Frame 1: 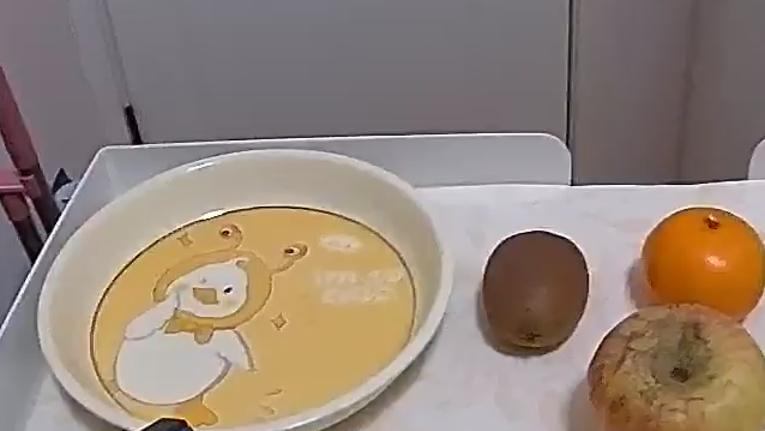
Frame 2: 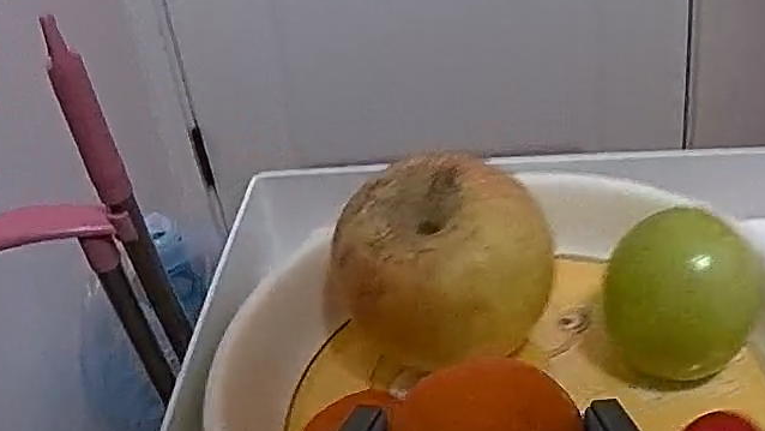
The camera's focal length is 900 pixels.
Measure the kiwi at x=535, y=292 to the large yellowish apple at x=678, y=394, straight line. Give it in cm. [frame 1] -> 10.2 cm
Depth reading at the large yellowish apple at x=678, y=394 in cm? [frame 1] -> 32.9 cm
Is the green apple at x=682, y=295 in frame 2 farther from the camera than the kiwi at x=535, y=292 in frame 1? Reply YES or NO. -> NO
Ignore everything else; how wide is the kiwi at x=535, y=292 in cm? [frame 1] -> 5.1 cm
